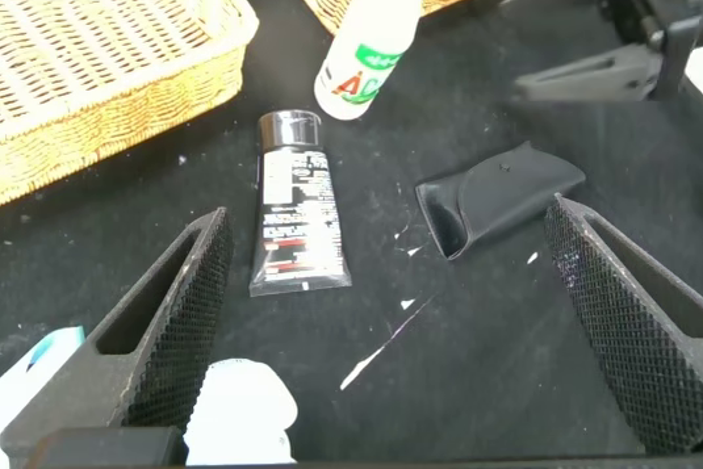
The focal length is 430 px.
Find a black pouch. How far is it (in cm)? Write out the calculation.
Position in the image: (477, 201)
Endpoints: (486, 160), (517, 224)
Span in pixels = sqrt((517 - 486)**2 + (224 - 160)**2) = 71 px
Real span ~ 6.4 cm
Distance from the camera = focal length * real span / span in pixels = 430 * 6.4 / 71 = 38.8 cm
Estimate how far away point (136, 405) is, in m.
0.067
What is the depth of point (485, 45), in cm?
48.4
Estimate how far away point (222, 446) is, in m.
0.192
